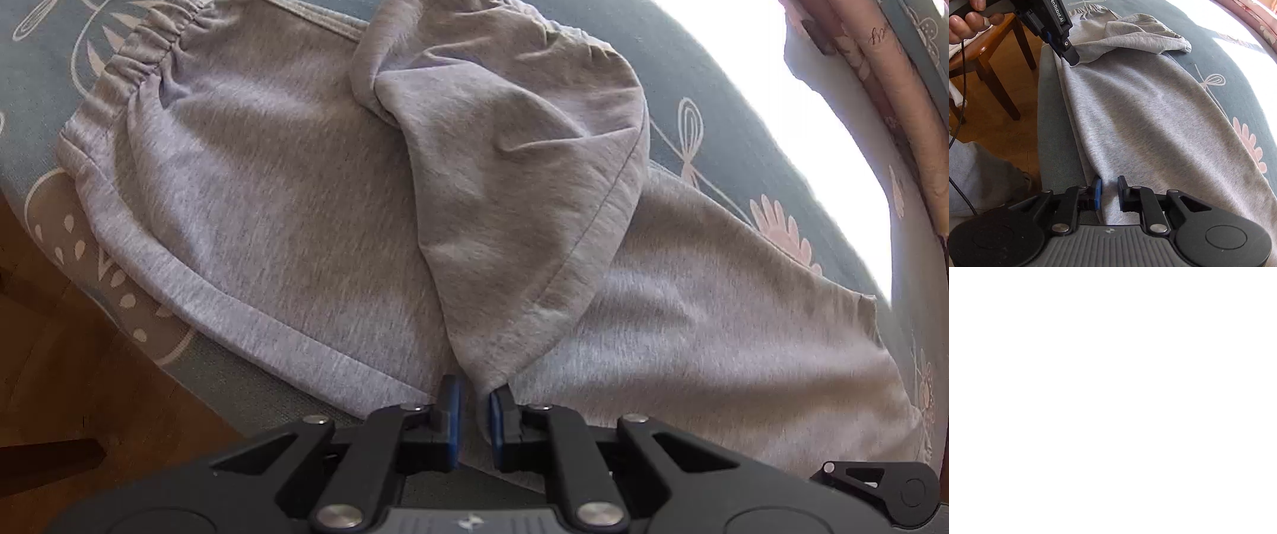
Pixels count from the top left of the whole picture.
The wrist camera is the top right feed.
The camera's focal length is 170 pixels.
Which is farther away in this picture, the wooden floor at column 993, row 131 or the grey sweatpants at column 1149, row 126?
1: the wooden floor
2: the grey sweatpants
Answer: 1
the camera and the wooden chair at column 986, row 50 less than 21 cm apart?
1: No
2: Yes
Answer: 1
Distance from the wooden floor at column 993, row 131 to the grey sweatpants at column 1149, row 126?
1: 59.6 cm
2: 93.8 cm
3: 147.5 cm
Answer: 2
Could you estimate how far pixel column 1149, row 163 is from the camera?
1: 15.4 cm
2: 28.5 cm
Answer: 1
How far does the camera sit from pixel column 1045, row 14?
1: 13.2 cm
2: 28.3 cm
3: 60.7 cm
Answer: 1
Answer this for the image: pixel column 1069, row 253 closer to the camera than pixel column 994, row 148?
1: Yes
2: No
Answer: 1
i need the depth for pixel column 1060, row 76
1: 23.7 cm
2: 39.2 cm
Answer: 1
